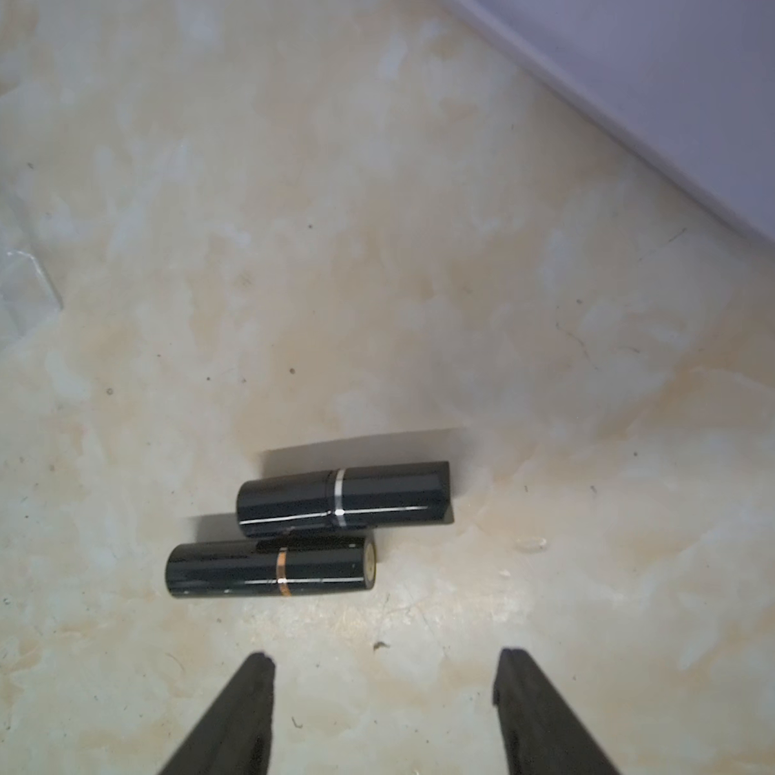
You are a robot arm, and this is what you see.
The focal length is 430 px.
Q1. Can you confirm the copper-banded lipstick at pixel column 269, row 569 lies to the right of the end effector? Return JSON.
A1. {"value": false}

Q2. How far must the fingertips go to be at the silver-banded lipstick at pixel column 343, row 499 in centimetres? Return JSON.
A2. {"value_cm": 5.6}

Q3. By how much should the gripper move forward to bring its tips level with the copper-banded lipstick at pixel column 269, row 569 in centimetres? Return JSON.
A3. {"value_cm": 5.1}

